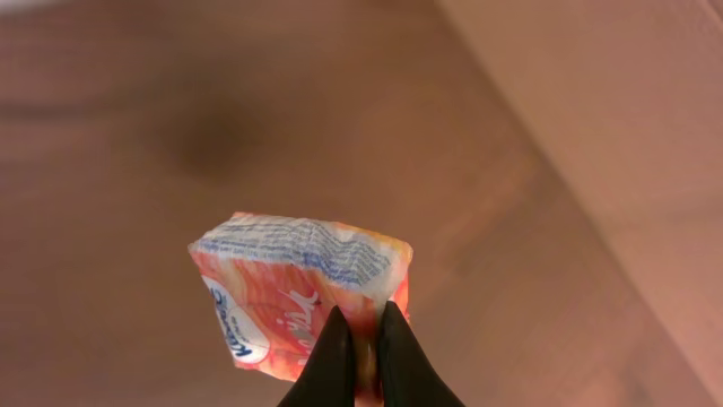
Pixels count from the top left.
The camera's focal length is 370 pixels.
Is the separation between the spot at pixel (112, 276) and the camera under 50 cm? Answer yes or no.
yes
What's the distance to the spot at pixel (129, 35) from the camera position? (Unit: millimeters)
around 274 mm
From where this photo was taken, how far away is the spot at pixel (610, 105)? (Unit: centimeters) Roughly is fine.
around 29 cm
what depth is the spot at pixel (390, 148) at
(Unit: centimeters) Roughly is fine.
around 33 cm
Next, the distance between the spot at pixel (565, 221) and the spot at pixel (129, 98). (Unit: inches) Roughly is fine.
around 16 in
